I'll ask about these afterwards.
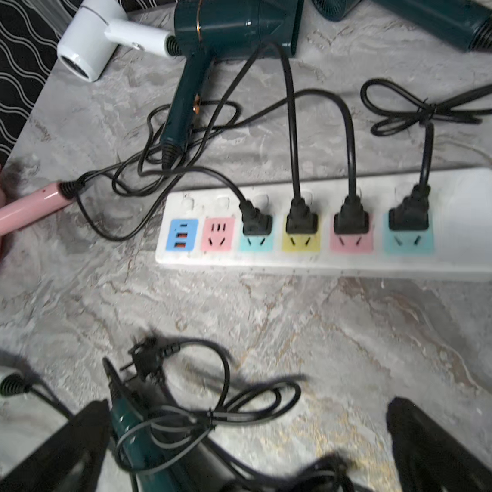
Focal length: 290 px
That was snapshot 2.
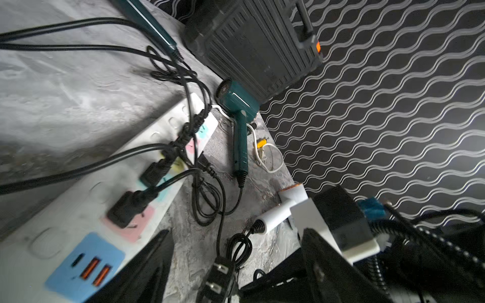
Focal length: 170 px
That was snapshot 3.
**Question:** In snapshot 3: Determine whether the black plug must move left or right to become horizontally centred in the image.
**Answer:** right

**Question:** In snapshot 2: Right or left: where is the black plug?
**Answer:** right

